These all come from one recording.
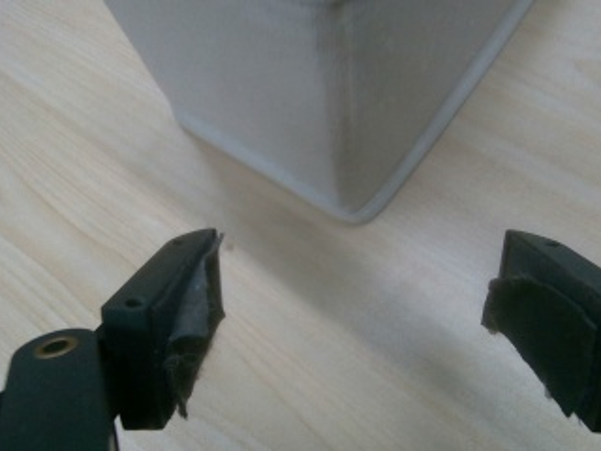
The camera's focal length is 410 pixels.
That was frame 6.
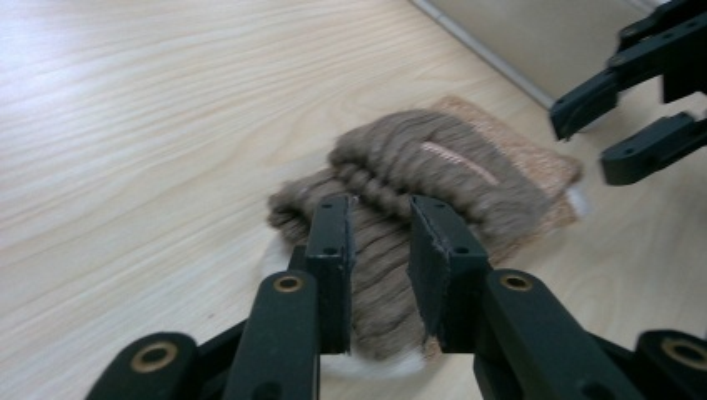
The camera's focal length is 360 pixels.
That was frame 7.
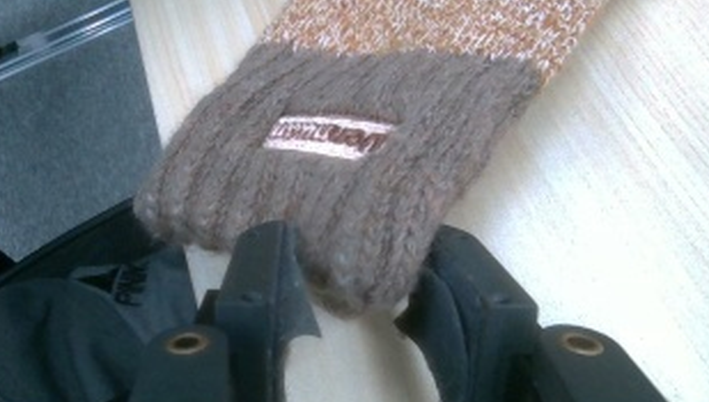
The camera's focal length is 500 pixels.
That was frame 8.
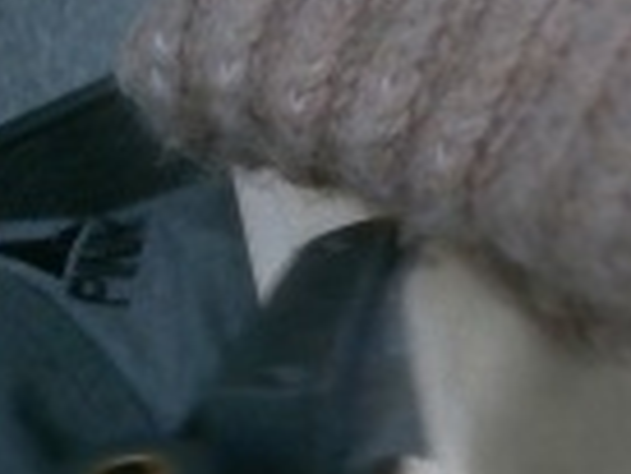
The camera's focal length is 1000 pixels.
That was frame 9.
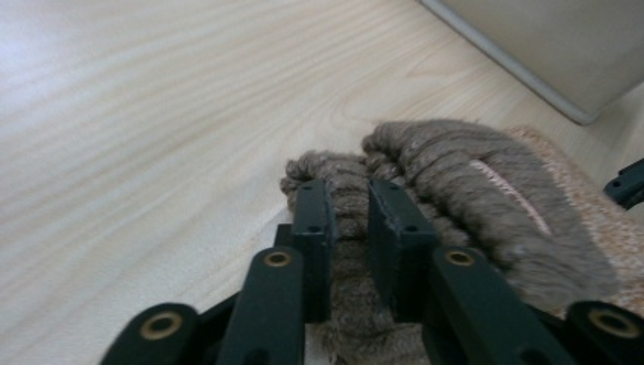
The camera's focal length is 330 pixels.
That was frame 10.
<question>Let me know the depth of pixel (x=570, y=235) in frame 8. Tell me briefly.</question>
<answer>0.146 m from the camera.</answer>
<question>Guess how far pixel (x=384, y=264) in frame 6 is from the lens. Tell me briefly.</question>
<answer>Somewhere near 0.151 m.</answer>
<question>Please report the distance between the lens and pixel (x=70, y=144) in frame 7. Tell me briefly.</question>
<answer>Around 0.183 m.</answer>
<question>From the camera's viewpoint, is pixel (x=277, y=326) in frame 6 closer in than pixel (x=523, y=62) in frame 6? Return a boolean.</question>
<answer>true</answer>
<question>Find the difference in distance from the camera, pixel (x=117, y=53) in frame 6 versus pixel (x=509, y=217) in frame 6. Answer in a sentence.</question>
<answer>It's 0.070 m deeper.</answer>
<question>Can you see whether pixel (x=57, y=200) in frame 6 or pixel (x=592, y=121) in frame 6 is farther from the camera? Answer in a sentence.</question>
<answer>My answer is pixel (x=57, y=200) in frame 6.</answer>
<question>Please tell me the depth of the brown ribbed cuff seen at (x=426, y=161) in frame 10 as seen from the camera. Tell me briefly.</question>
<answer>Somewhere near 0.129 m.</answer>
